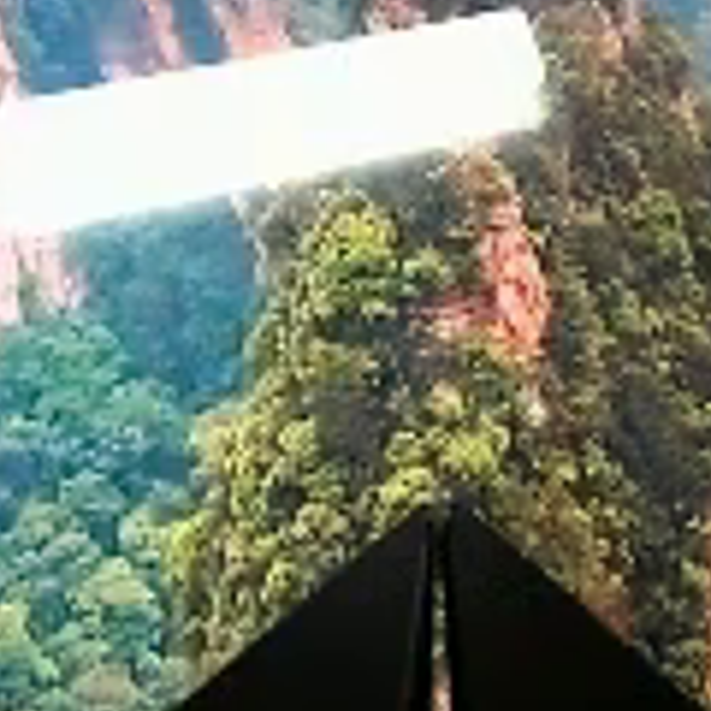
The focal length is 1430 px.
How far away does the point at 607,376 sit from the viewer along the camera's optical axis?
52.5 cm

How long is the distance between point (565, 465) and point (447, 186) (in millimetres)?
111

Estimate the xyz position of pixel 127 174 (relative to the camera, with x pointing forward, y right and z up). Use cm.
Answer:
(49.9, -8.0, 6.3)

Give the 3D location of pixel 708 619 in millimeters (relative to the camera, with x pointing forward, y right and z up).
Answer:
(514, 128, -96)

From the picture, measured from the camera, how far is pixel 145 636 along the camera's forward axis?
466 mm

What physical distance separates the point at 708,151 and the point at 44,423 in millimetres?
275

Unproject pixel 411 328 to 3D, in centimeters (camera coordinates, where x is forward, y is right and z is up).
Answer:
(51.1, 2.0, 1.0)

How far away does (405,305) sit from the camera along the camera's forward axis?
20.16 inches

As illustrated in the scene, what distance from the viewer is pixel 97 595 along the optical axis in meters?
0.466

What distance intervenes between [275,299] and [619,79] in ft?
0.547

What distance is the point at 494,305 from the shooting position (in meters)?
0.520

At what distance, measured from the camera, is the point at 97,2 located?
51.0cm

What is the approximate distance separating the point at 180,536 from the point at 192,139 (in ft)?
0.462

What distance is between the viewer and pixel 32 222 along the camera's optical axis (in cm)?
48.8

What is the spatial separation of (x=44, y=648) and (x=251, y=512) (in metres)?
0.080

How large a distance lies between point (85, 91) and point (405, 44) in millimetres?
121

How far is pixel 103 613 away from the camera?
18.30 inches

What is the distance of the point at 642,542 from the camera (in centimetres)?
51.4
